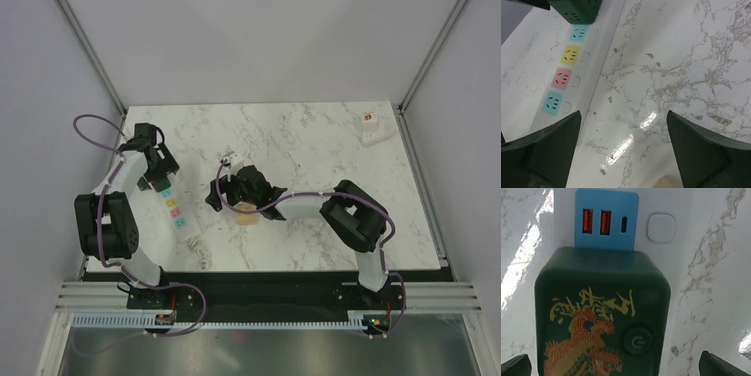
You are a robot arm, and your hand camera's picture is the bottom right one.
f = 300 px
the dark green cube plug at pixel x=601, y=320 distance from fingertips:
3.2 cm.
